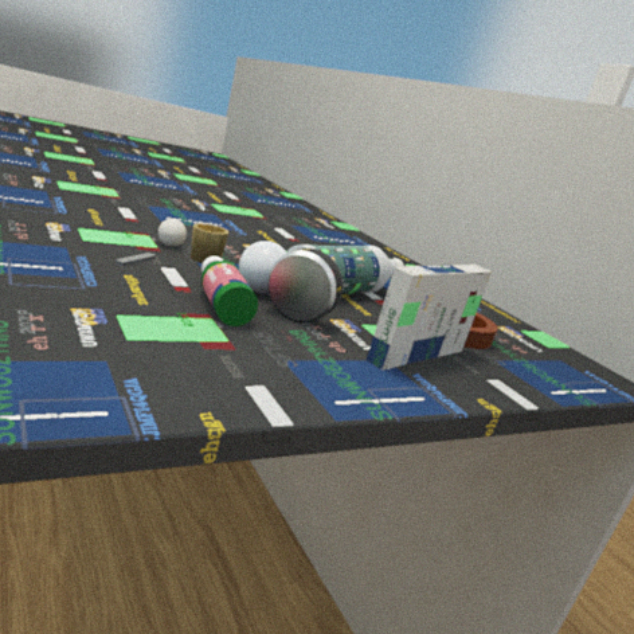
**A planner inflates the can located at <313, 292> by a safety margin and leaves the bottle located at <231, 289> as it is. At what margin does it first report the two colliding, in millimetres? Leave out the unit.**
28

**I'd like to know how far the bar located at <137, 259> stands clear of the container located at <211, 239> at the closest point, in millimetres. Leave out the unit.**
56

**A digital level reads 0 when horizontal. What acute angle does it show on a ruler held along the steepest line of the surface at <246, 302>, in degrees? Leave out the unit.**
90

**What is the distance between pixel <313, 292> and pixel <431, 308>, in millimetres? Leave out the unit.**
132

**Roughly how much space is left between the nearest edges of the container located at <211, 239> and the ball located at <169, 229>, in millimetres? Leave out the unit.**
21

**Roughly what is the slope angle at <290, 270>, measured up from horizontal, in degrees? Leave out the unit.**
90

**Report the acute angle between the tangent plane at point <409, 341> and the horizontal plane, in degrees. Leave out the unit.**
90

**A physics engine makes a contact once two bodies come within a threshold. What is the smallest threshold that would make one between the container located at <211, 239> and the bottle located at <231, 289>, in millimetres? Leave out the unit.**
80

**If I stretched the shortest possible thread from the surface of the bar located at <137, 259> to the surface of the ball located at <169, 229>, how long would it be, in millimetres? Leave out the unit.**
56

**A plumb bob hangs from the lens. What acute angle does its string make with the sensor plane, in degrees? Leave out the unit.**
19

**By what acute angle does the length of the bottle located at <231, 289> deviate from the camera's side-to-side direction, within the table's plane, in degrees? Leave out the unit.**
68

